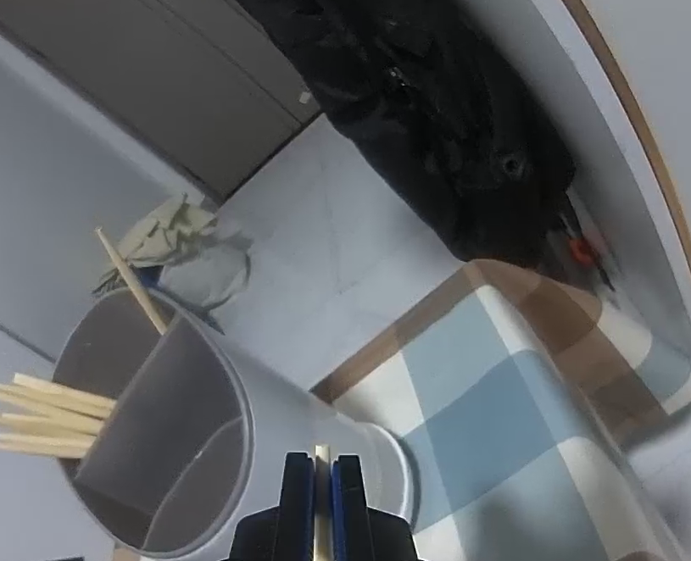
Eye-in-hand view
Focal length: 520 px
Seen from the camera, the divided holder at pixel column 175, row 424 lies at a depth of 24cm.
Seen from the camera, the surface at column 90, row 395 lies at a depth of 25cm.
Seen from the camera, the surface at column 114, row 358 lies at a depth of 25cm.
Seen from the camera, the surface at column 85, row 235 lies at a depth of 183cm.
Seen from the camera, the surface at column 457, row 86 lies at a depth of 39cm.
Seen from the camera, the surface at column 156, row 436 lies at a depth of 24cm.
